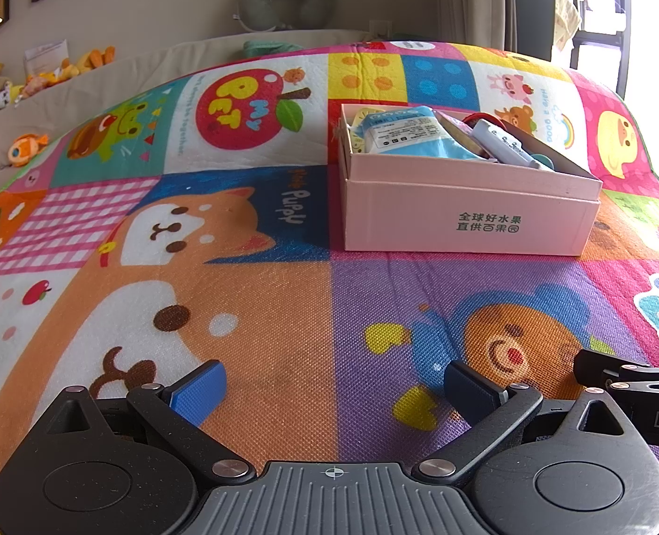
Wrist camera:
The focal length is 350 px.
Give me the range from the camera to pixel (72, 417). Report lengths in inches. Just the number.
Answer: 2.7
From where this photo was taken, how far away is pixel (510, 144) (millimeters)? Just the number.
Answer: 234
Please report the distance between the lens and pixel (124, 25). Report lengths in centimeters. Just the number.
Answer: 96.0
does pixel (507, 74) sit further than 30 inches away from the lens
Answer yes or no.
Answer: No.
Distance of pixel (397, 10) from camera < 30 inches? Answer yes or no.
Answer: No.
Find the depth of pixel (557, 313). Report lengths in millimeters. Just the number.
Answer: 186
